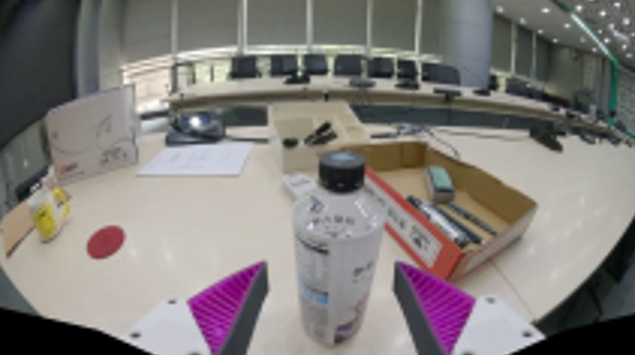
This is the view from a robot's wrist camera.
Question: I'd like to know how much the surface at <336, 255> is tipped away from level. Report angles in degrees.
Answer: 85°

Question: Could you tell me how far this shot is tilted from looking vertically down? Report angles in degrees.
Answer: 63°

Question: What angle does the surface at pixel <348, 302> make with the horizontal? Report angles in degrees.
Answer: 90°

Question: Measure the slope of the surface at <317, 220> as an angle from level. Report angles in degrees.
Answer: 51°

